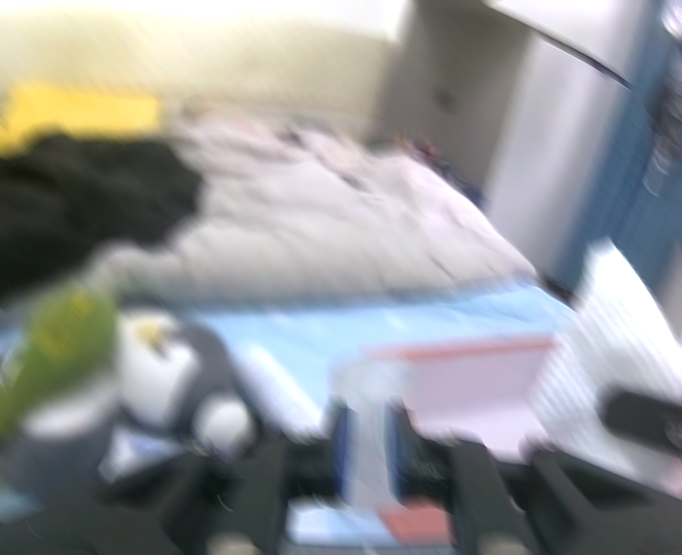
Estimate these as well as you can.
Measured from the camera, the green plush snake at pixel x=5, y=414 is 1.0 ft away.
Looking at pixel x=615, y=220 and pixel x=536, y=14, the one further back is pixel x=615, y=220.
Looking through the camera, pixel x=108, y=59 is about 4.9 ft away.
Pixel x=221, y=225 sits 2.4 ft from the camera.
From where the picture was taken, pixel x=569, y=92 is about 6.0 ft away.
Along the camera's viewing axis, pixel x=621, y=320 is 0.5 ft out.
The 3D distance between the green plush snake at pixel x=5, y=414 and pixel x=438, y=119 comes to 7.3 ft.
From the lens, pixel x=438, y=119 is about 7.1 ft away.
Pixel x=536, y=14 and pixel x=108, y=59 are 5.6 ft apart.
